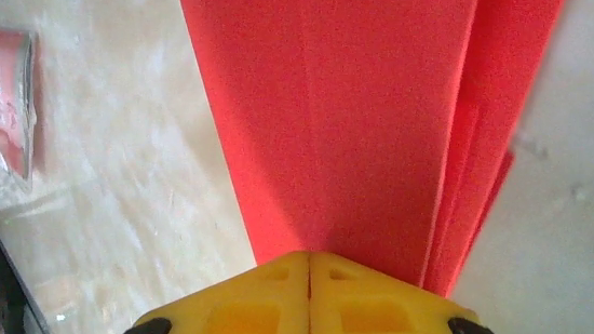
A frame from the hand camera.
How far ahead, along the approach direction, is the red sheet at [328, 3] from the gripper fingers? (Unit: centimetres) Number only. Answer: 1.8
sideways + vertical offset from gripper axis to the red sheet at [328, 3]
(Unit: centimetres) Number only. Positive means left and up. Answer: (-0.3, 5.5)
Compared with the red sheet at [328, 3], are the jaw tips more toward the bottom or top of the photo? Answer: bottom
